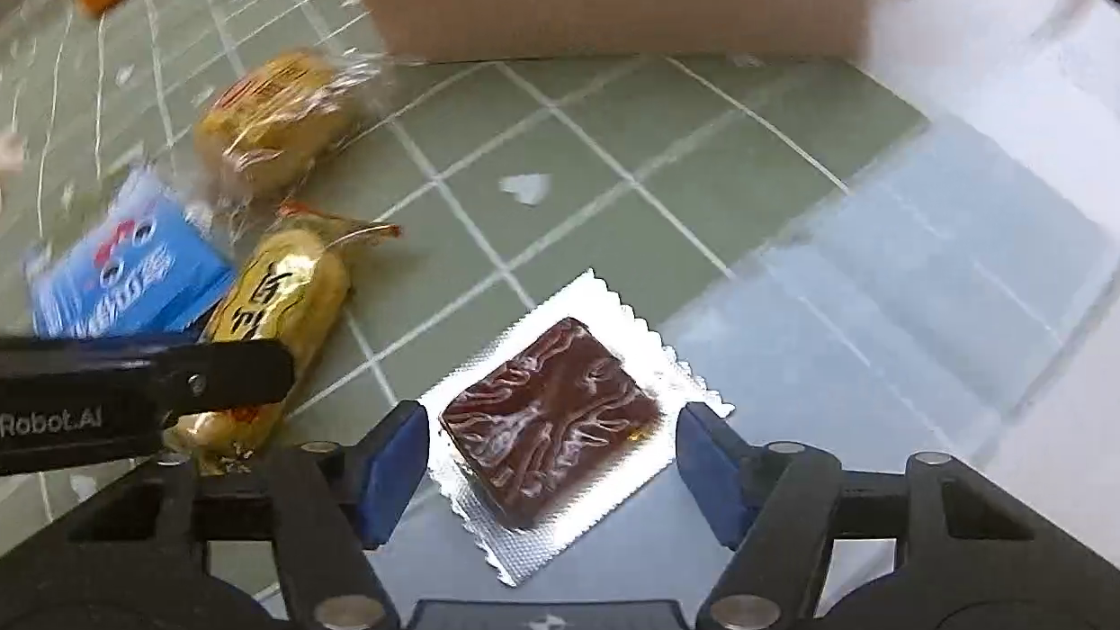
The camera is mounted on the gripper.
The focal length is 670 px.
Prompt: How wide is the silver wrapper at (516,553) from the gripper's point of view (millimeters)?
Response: 72 millimeters

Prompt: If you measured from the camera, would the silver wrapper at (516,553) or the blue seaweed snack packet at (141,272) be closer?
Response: the silver wrapper

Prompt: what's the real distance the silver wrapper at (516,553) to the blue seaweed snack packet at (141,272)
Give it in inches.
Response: 7.1 inches

